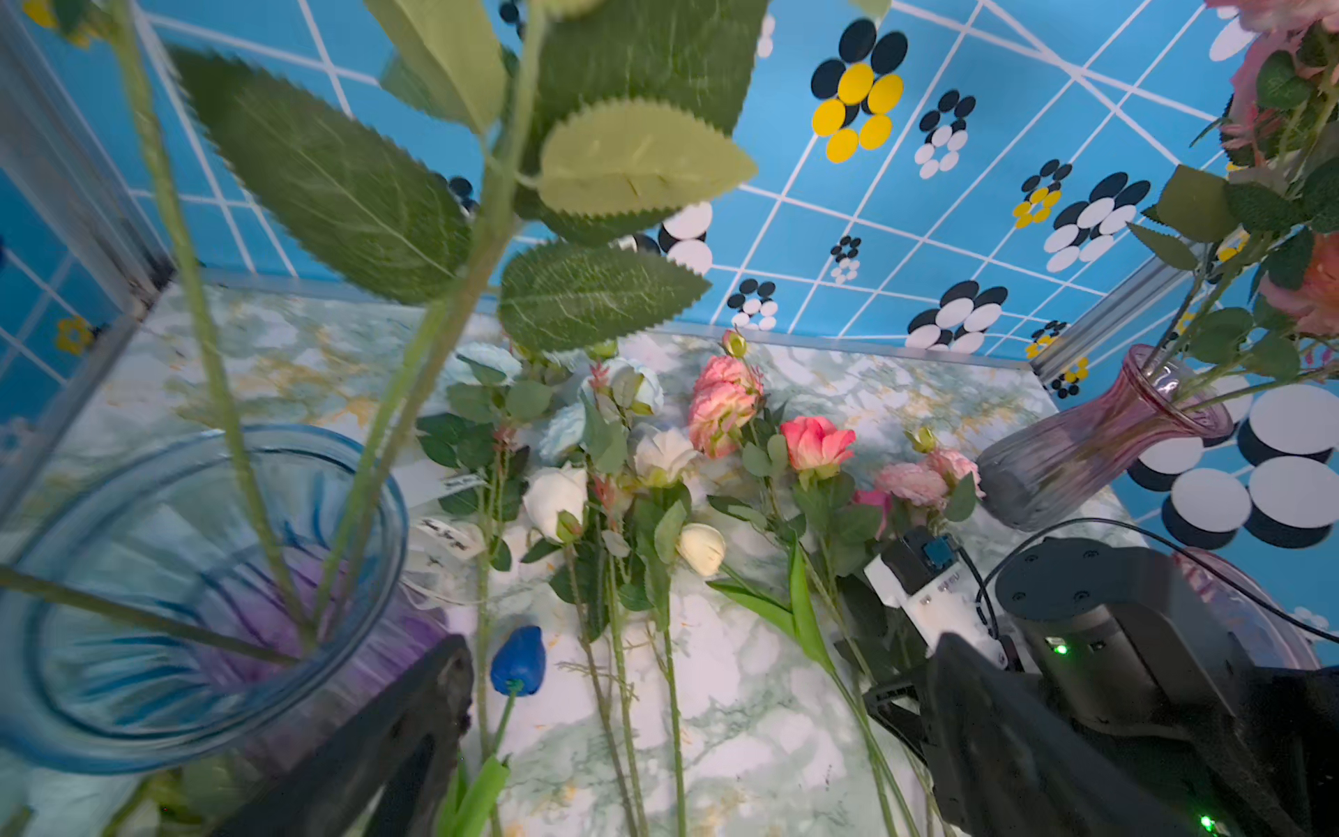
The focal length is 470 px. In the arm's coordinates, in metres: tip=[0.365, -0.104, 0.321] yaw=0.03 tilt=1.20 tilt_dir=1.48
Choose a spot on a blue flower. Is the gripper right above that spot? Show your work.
Blue flower: at (518, 664)
Going straight down, the gripper lands at: (554, 775)
Gap right in the image ≈ -0.037 m
Gap up in the image ≈ 0.054 m
Image right, in the arm's axes = (cos(yaw), sin(yaw)) = (cos(0.03), sin(0.03)) = (1.000, 0.030)
Image up, in the arm's axes = (-sin(yaw), cos(yaw)) = (-0.030, 1.000)
Move = gap right × image right + gap up × image up = -0.037 × (1.000, 0.030) + 0.054 × (-0.030, 1.000) = (-0.039, 0.053) m
Target = tip + move = (0.365, -0.104) + (-0.039, 0.053) = (0.326, -0.051) m
Length of the move = √((-0.039)² + 0.053²) = 0.066 m
Lined up (within 0.02 m)? 0.066 ≥ 0.02, so no
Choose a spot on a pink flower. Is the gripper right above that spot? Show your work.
Pink flower: at (816, 443)
Going straight down, the gripper lands at: (554, 775)
Gap right in the image ≈ 0.207 m
Gap up in the image ≈ 0.250 m
Image right, in the arm's axes = (cos(yaw), sin(yaw)) = (cos(0.03), sin(0.03)) = (1.000, 0.030)
Image up, in the arm's axes = (-sin(yaw), cos(yaw)) = (-0.030, 1.000)
Move = gap right × image right + gap up × image up = 0.207 × (1.000, 0.030) + 0.250 × (-0.030, 1.000) = (0.199, 0.256) m
Target = tip + move = (0.365, -0.104) + (0.199, 0.256) = (0.564, 0.152) m
Length of the move = √(0.199² + 0.256²) = 0.324 m
Lined up (within 0.02 m)? 0.324 ≥ 0.02, so no
